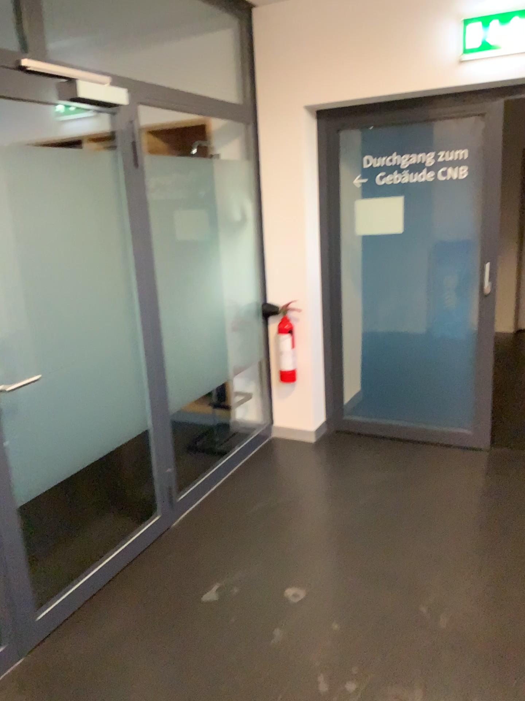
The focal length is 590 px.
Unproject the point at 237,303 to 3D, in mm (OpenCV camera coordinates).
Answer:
(-152, -251, 3816)

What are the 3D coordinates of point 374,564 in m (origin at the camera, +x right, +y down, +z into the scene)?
(0.48, 0.95, 2.52)

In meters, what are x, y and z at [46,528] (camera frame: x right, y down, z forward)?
(-1.08, 0.93, 2.95)

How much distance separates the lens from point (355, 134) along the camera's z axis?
393 cm

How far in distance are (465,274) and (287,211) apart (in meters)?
1.10

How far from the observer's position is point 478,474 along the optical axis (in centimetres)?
325

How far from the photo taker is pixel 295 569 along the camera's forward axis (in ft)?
8.26

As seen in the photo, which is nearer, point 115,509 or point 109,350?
point 109,350

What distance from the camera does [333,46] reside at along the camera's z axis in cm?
320

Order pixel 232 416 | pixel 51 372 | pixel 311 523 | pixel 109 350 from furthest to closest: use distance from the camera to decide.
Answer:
pixel 232 416 > pixel 311 523 > pixel 109 350 > pixel 51 372

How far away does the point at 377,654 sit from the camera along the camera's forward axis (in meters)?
2.01

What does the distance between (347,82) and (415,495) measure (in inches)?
88.1

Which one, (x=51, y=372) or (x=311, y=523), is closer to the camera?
(x=51, y=372)

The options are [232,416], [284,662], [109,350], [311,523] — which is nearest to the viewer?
[284,662]

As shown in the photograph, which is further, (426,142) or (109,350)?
(426,142)

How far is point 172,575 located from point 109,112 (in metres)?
1.95

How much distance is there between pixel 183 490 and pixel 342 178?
7.51ft

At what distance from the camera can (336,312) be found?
384 cm

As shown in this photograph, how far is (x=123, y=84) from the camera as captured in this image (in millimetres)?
2430

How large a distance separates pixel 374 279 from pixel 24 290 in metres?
2.23

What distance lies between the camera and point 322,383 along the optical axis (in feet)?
12.4

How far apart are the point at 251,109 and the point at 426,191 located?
1.14m

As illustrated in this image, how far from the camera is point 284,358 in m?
3.79
